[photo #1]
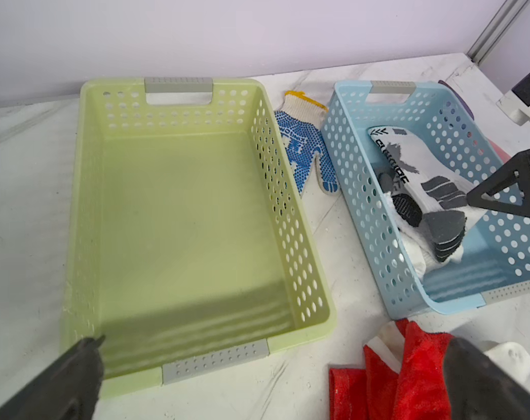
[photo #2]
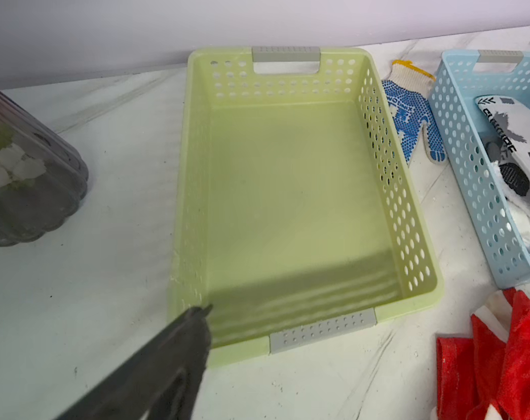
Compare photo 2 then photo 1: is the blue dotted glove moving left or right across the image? left
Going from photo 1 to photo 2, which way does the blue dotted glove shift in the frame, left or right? right
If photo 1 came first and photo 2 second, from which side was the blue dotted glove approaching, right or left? left
